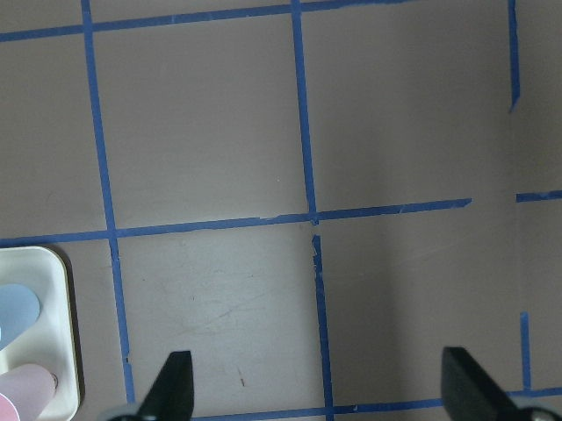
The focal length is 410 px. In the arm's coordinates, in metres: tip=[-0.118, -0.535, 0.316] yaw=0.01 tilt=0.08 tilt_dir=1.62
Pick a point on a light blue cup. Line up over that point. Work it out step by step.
Light blue cup: pixel (18, 300)
Going straight down, the gripper lands at: (297, 252)
Gap right in the image ≈ -0.314 m
Gap up in the image ≈ -0.044 m
Image right, in the arm's axes = (cos(yaw), sin(yaw)) = (cos(0.01), sin(0.01)) = (1.000, 0.010)
Image up, in the arm's axes = (-sin(yaw), cos(yaw)) = (-0.010, 1.000)
Move = gap right × image right + gap up × image up = -0.314 × (1.000, 0.010) + (-0.044) × (-0.010, 1.000) = (-0.314, -0.047) m
Goal = tip + move = (-0.118, -0.535) + (-0.314, -0.047) = (-0.432, -0.582) m
Length of the move = √((-0.314)² + (-0.047)²) = 0.317 m
Already lined up (within 0.02 m)? 0.317 ≥ 0.02, so no
